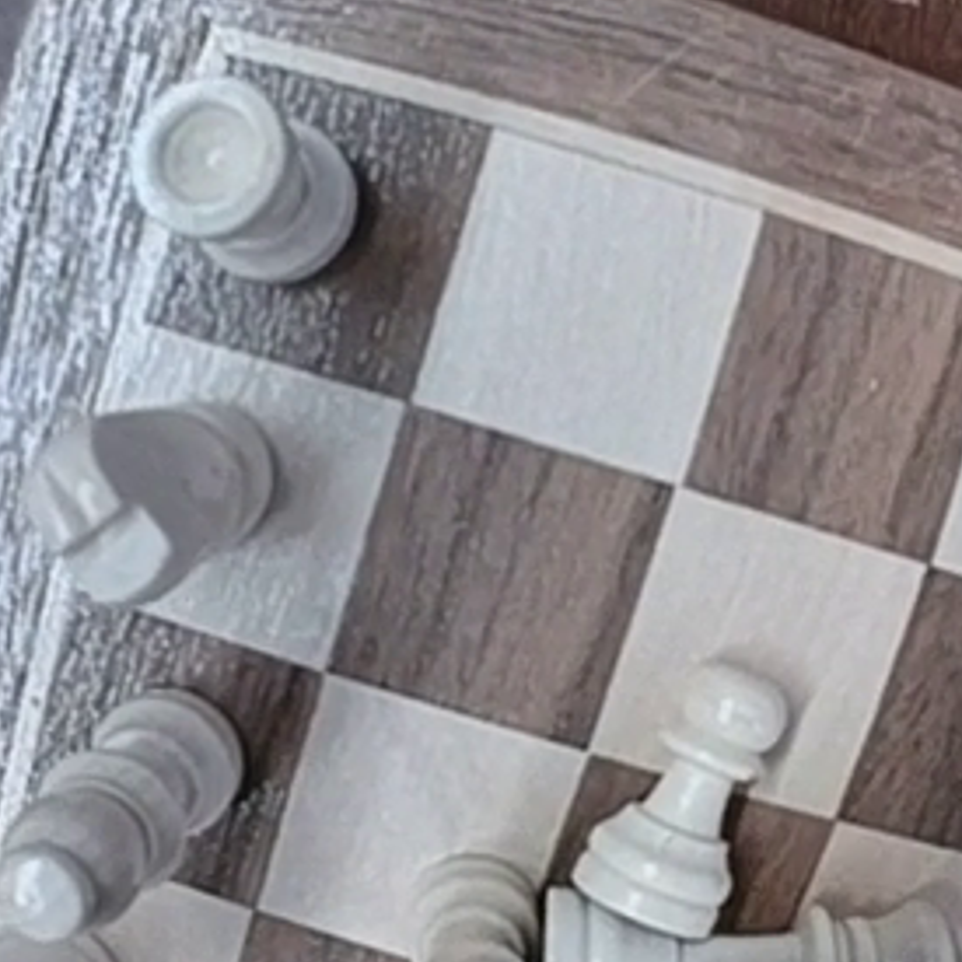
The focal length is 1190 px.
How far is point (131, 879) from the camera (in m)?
0.095
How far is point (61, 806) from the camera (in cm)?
9.4
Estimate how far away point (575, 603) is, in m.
0.125
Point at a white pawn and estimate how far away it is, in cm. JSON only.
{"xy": [659, 865], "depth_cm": 11.1}
